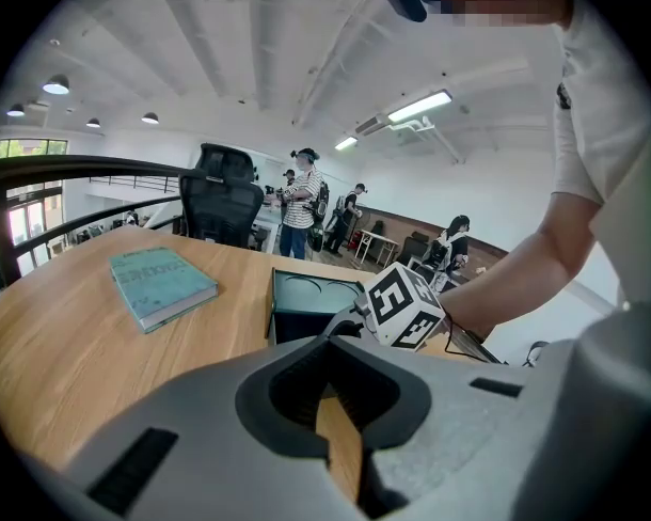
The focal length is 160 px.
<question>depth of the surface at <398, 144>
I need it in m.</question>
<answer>~3.371 meters</answer>
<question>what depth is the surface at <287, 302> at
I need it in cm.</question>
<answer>~27.8 centimeters</answer>
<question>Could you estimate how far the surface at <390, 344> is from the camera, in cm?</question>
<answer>~14.8 centimeters</answer>
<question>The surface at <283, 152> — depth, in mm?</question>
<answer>~4767 millimeters</answer>
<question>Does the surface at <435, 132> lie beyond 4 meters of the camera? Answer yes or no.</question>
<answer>no</answer>
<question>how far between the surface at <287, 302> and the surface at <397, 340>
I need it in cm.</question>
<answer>~19.2 centimeters</answer>
